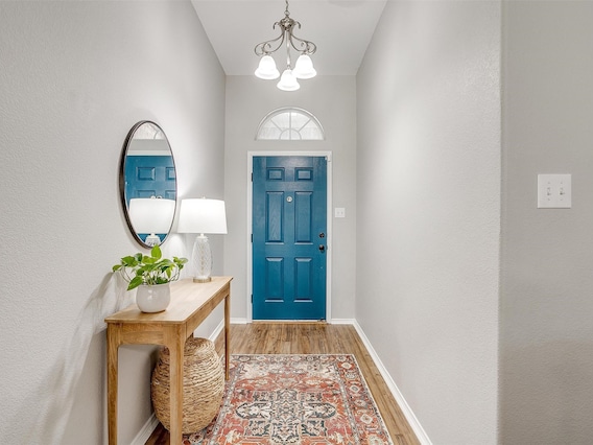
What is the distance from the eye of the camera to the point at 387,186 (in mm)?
2555

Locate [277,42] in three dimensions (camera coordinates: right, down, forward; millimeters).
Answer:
(-184, -1696, 3152)

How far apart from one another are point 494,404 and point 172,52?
2545mm

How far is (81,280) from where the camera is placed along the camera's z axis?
1294 millimetres

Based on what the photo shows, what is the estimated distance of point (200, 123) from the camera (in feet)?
9.47

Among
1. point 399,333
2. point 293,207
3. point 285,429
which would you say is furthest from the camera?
point 293,207

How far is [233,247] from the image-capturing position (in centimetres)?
384

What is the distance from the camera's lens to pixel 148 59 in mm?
1851

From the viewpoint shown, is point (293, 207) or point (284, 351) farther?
point (293, 207)

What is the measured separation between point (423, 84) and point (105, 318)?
6.47ft

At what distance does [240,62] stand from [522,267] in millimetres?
3312

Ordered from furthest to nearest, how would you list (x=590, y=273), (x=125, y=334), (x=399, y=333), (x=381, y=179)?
(x=381, y=179) → (x=399, y=333) → (x=125, y=334) → (x=590, y=273)

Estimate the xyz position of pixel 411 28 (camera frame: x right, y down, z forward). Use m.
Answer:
(0.70, -1.18, 2.05)

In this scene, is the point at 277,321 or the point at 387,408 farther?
the point at 277,321

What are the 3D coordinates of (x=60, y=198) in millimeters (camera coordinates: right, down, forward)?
(-838, -83, 1171)

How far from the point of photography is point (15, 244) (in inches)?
38.7

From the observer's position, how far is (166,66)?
82.9 inches

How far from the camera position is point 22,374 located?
1009mm

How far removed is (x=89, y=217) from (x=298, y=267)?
2.71 m

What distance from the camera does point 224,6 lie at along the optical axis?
2.63 m

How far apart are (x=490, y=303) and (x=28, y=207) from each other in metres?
1.58

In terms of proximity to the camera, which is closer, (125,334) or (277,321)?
(125,334)

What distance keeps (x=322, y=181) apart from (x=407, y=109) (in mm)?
1768
